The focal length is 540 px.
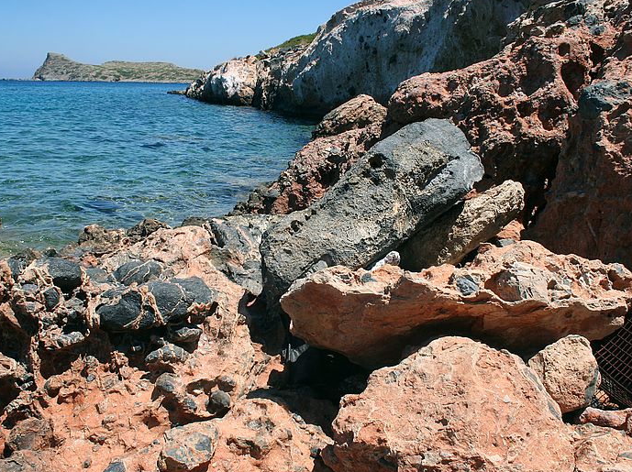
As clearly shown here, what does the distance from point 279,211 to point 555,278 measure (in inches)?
208

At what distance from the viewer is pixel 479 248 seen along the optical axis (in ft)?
15.8

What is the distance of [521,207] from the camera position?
4.97m

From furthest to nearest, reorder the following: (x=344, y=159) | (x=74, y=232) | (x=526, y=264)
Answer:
1. (x=74, y=232)
2. (x=344, y=159)
3. (x=526, y=264)

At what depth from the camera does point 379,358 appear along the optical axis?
394 centimetres

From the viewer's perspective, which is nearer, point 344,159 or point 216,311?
point 216,311

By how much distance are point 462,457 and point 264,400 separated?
1601mm

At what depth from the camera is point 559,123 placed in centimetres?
572

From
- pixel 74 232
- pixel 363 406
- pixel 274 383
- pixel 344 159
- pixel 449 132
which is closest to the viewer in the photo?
pixel 363 406

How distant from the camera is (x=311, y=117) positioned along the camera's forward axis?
1504 inches

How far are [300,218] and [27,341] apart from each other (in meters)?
2.42

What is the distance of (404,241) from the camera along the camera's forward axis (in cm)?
483

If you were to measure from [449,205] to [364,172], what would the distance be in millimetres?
814

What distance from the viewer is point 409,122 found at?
648 centimetres

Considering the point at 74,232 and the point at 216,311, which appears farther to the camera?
the point at 74,232

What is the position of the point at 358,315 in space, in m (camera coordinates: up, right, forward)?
(-0.54, 0.29, 3.65)

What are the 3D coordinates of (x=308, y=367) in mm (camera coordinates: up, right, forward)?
(-1035, -57, 4207)

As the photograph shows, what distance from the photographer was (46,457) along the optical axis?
3.55 metres

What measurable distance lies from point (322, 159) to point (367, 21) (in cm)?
2606

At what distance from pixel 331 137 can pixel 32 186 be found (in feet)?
25.9

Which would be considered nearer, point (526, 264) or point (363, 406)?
point (363, 406)

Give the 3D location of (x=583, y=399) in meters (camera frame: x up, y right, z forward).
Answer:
(-1.02, 1.68, 3.36)

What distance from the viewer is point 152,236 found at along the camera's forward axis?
21.2 ft
